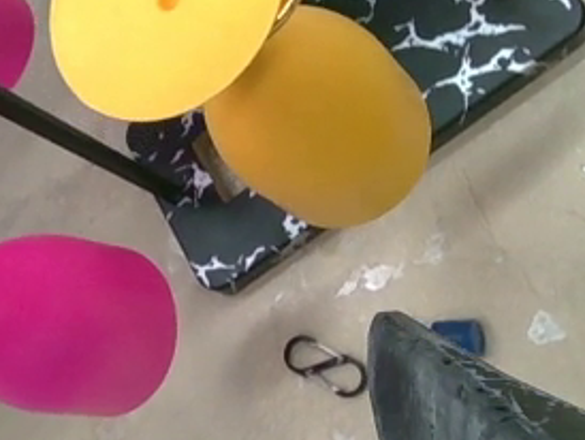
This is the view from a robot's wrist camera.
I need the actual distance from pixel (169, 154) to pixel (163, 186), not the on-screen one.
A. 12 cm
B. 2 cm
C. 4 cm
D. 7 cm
C

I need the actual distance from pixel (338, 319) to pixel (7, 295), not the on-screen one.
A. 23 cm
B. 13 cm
A

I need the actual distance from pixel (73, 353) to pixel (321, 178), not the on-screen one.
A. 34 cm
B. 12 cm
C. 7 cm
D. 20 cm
B

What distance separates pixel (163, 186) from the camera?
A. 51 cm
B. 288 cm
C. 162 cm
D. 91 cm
A

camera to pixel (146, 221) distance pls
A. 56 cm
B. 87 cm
A

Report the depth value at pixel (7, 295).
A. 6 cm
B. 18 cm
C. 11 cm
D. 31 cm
D

